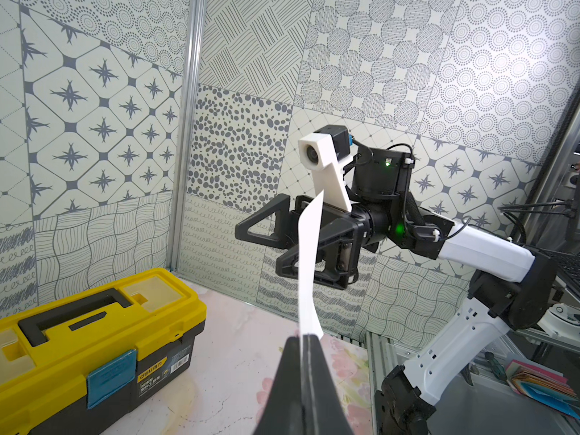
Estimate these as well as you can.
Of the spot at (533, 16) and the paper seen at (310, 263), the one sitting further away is the spot at (533, 16).
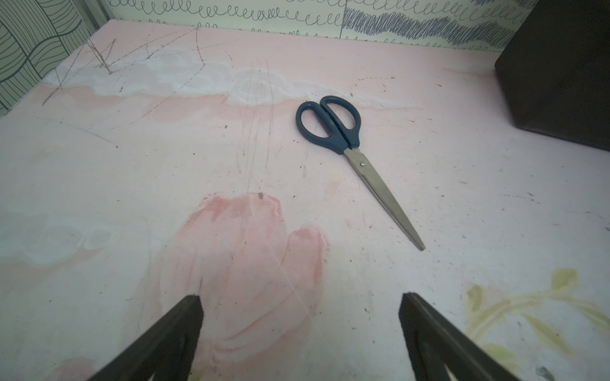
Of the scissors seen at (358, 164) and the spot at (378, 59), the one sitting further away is the spot at (378, 59).
